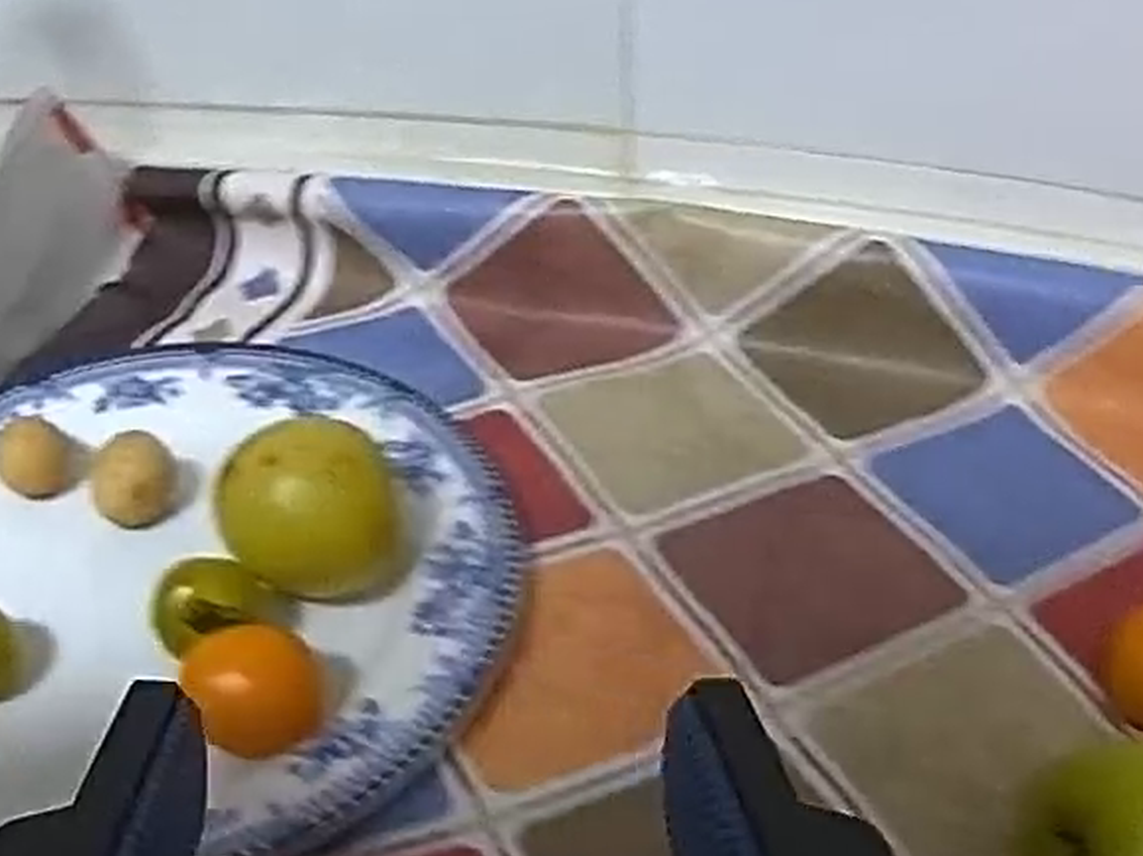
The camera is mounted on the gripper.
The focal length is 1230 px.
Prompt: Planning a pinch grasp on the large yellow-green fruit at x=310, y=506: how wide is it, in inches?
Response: 2.0 in

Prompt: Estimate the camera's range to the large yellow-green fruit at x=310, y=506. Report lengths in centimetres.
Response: 30.9 cm

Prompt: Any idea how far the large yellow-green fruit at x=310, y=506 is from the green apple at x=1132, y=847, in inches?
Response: 8.2 in

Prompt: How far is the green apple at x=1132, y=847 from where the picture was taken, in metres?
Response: 0.198 m

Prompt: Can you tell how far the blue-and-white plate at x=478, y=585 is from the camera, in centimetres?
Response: 31.9 cm

